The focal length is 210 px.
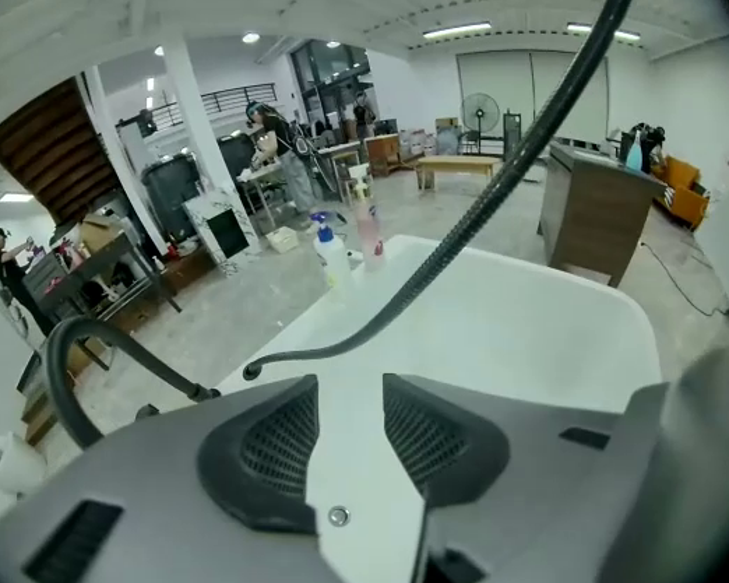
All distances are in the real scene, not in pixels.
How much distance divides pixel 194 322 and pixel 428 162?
2.937 meters

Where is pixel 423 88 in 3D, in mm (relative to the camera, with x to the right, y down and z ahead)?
(1611, -5033, 3877)

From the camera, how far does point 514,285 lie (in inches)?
18.53

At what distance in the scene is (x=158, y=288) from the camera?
131.7 centimetres

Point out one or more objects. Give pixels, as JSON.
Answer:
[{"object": "hose", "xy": [458, 248]}]

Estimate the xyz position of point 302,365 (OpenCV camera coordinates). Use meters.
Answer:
(-0.122, 0.149, 0.398)

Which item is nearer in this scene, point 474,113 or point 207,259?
point 207,259

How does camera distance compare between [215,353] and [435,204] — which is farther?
[435,204]

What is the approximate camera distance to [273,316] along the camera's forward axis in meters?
1.333

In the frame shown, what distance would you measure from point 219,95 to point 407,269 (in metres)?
9.316

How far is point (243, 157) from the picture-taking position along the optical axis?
2.096 meters

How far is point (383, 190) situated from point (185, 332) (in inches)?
120.76

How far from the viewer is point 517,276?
0.466 m

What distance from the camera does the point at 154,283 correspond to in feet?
4.175

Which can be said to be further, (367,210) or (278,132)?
(278,132)

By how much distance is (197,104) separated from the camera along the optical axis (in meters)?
1.240

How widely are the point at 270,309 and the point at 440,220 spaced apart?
178.4 centimetres

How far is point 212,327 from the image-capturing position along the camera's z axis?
1.313 meters
